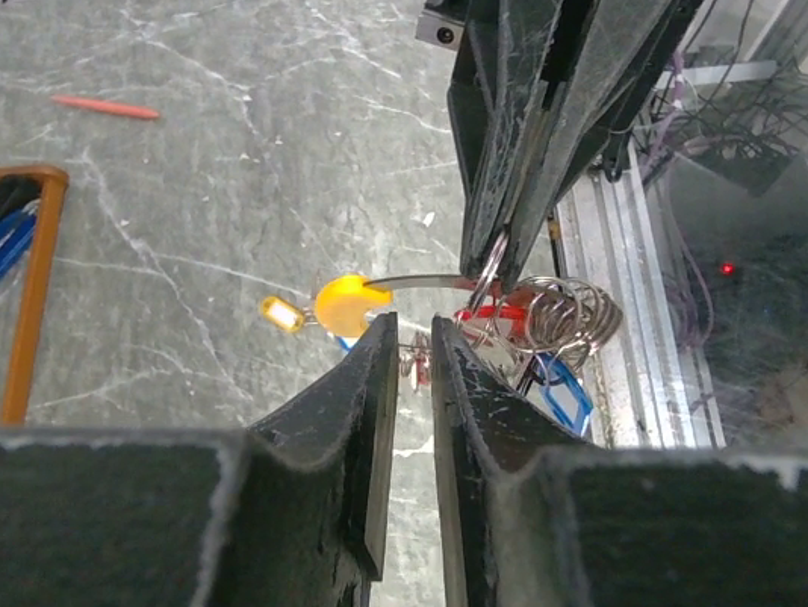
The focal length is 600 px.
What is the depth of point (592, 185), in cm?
61.0
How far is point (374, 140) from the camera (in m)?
0.651
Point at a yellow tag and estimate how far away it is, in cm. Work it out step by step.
Position in the image: (280, 312)
Endpoints: (261, 302), (302, 325)
Size in the image = √((302 - 261)² + (325 - 302)²) = 47 px
Physical size ≈ 4.9 cm
Depth = focal length × physical size / size in the image = 600 × 4.9 / 47 = 62.6 cm
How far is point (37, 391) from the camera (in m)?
0.582
